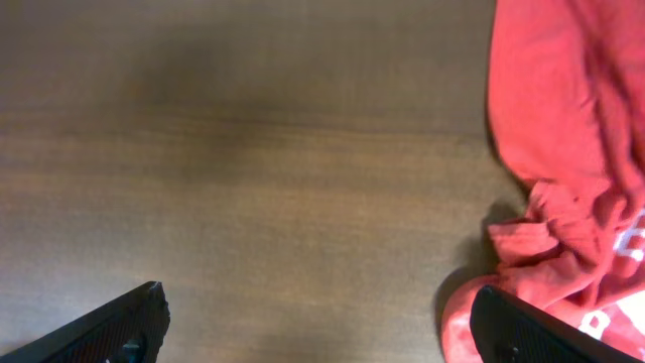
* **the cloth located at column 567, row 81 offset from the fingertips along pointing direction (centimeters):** 29.7
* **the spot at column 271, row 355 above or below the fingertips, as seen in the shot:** below
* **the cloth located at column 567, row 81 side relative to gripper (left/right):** right
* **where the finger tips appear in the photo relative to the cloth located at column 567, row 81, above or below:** below
